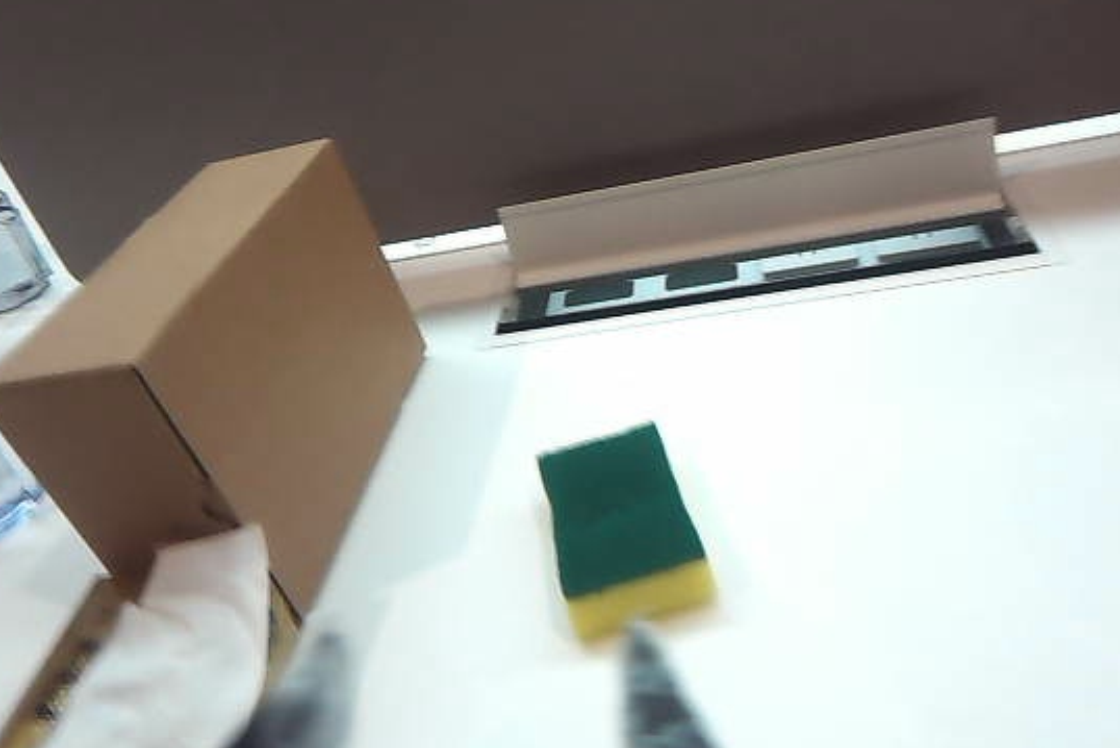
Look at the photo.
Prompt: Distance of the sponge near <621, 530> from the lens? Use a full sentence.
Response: Seen from the camera, the sponge near <621, 530> lies at a depth of 0.460m.

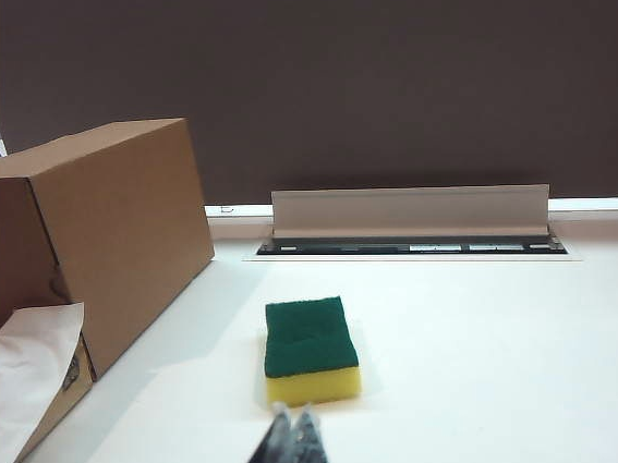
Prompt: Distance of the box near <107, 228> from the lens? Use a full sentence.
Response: Seen from the camera, the box near <107, 228> lies at a depth of 0.420m.

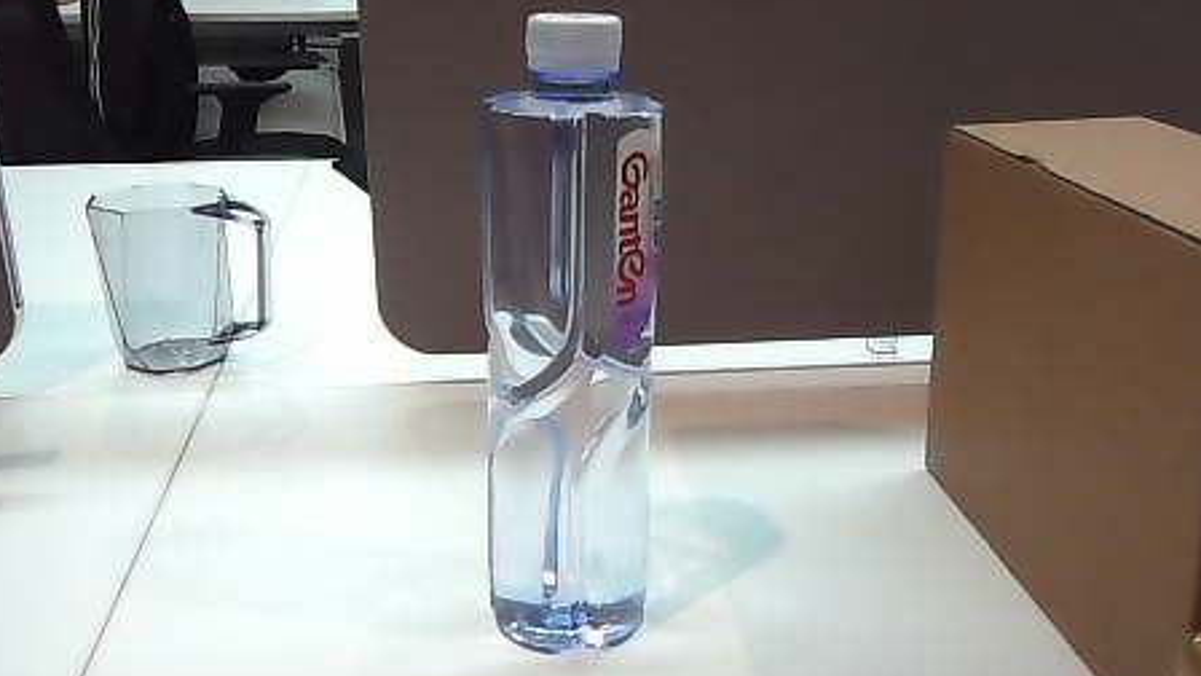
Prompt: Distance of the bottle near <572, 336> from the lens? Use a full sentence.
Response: Seen from the camera, the bottle near <572, 336> lies at a depth of 0.423m.

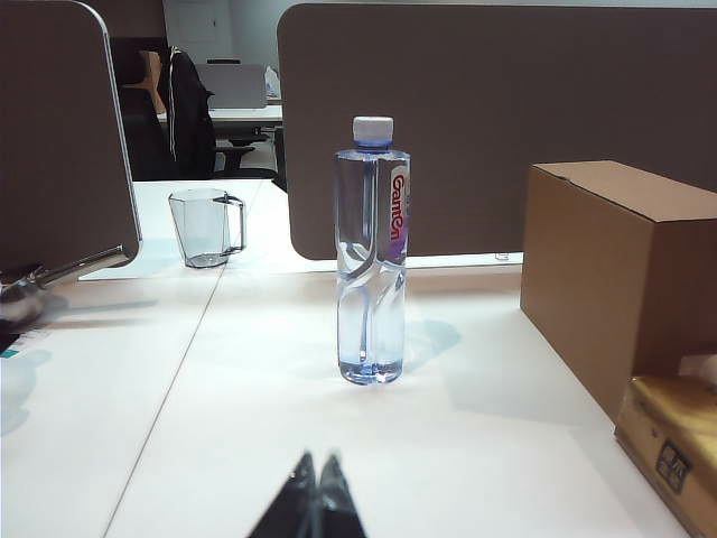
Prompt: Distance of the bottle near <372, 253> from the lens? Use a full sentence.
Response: Seen from the camera, the bottle near <372, 253> lies at a depth of 0.422m.

